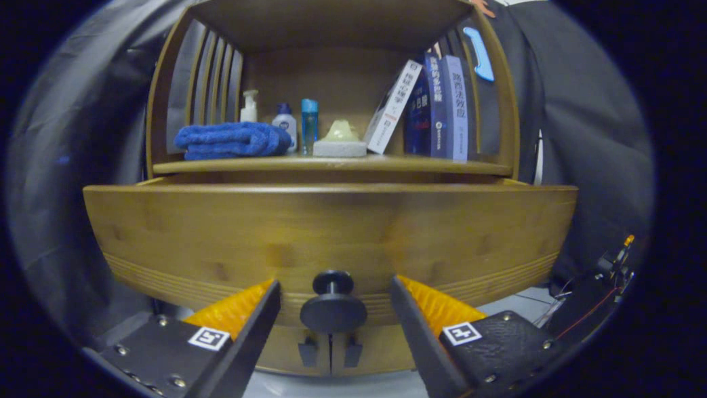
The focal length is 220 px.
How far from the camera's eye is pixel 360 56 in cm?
51.7

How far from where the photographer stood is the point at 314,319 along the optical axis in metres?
0.117

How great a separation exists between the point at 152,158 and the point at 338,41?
0.561 metres

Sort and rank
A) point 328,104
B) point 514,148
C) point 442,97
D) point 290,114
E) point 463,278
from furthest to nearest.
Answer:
1. point 328,104
2. point 290,114
3. point 442,97
4. point 514,148
5. point 463,278

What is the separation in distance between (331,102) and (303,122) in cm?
13.2

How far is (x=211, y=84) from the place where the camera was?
34.4 cm

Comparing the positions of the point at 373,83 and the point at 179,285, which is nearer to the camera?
the point at 179,285

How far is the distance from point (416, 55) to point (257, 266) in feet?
2.379

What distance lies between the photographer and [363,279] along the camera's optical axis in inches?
5.95

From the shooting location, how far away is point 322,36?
1.394 ft

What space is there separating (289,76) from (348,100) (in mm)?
188

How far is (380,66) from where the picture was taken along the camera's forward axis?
0.530m

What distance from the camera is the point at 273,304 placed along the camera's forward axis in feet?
0.397

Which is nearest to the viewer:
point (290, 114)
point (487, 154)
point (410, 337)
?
point (410, 337)

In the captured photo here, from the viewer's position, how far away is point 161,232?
12.7 cm

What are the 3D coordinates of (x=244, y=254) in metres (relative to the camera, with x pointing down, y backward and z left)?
(0.045, -0.138, 0.076)

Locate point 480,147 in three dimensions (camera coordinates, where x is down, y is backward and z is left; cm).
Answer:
(-10.9, -35.7, -24.1)

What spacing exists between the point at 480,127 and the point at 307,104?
373 mm

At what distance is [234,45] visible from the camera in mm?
387

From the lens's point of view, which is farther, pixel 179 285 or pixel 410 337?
pixel 179 285

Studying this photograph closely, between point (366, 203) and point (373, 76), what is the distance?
569mm

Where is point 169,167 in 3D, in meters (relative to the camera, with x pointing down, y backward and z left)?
(-0.051, -0.228, 0.255)

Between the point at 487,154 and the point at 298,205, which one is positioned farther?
the point at 487,154
